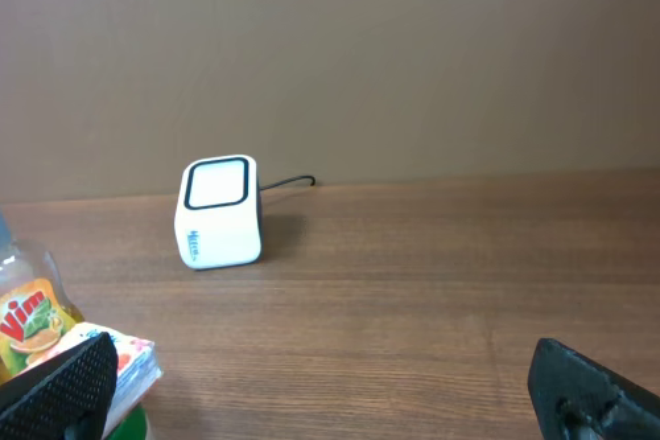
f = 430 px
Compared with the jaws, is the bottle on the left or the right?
left
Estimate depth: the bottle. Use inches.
10.9
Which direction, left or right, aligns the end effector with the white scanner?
left
